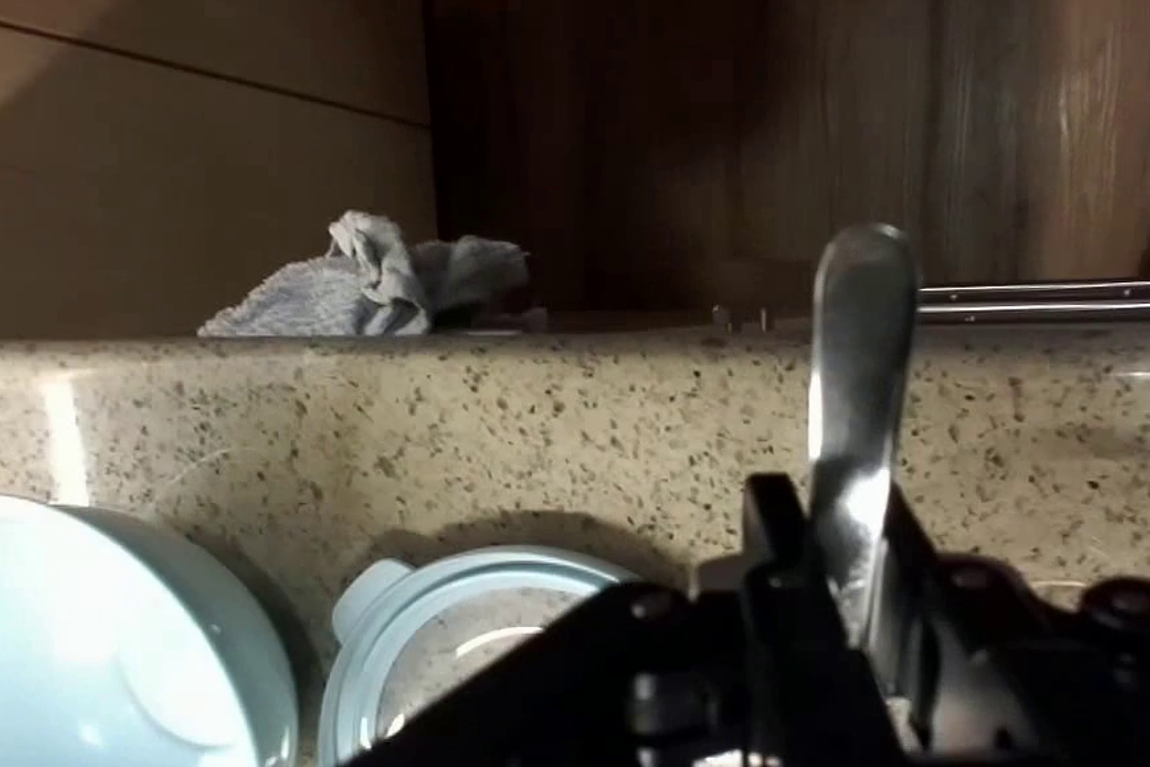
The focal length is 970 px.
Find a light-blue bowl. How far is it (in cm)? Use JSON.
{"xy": [64, 692], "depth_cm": 39.7}
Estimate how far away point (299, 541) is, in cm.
38.9
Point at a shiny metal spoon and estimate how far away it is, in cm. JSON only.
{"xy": [868, 273], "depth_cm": 12.8}
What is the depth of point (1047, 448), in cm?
30.6
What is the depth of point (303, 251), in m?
0.909
